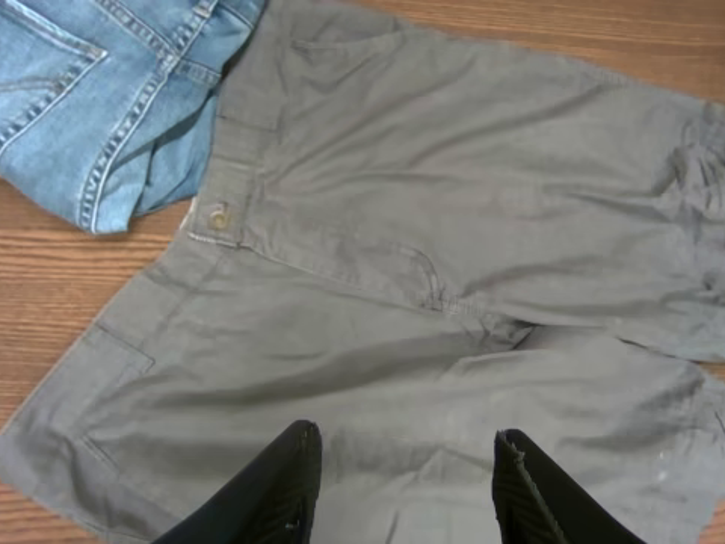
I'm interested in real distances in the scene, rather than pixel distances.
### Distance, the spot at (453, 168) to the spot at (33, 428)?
roughly 381 mm

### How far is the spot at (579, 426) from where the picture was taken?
roughly 391 mm

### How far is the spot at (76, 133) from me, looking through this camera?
roughly 357 mm

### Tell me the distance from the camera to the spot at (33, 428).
roughly 376 mm

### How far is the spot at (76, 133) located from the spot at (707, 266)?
roughly 527 mm

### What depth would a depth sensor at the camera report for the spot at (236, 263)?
roughly 404 mm

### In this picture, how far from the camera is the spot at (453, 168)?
roughly 428 mm

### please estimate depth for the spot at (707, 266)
roughly 422 mm

